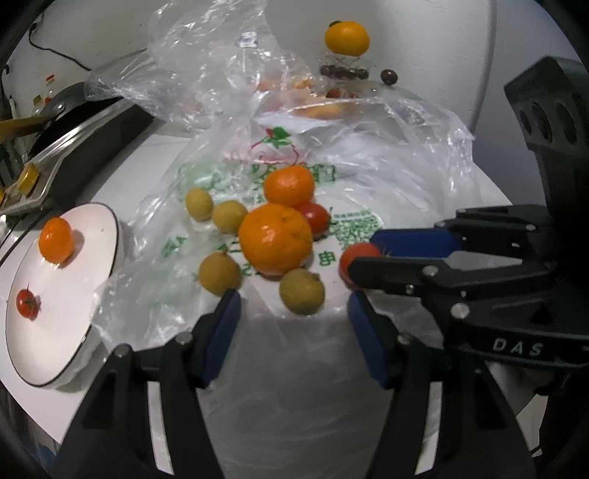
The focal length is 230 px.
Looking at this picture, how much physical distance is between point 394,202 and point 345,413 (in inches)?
6.99

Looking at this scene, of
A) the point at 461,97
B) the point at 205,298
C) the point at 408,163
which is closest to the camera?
the point at 205,298

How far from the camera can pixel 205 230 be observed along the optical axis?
17.1cm

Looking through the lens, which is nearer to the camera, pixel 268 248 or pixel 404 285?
pixel 404 285

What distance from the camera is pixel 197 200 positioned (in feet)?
0.546

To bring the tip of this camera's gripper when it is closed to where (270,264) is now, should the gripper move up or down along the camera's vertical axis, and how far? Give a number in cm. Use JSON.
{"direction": "up", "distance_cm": 2.0}

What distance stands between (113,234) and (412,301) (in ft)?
0.746

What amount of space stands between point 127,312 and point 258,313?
3.01 inches

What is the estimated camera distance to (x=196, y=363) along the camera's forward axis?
6.6 centimetres

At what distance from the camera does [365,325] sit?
91 millimetres

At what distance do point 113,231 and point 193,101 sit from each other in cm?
23.0

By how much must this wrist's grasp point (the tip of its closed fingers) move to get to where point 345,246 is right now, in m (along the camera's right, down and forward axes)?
(0.039, -0.028, 0.036)

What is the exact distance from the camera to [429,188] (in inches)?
7.22

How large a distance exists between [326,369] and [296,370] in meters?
0.016

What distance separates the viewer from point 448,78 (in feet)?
1.468

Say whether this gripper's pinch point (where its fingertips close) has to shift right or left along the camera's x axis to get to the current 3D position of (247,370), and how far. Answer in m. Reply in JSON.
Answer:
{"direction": "left", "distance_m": 0.025}

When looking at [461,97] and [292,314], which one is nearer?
[292,314]

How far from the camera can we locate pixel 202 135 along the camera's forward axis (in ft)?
0.626

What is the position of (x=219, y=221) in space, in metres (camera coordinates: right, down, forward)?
(-0.054, -0.012, 0.159)

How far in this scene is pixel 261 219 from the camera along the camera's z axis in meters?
0.126

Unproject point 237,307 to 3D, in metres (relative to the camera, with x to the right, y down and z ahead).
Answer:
(-0.030, 0.037, 0.114)

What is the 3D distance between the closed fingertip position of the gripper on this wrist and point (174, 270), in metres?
0.086

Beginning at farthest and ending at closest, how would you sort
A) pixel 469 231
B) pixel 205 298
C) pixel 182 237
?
pixel 182 237
pixel 205 298
pixel 469 231

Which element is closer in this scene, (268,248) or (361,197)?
(268,248)

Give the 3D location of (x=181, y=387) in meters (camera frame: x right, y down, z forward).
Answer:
(-0.034, 0.045, 0.051)

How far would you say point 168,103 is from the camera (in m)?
0.270

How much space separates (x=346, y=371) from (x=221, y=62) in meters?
0.357
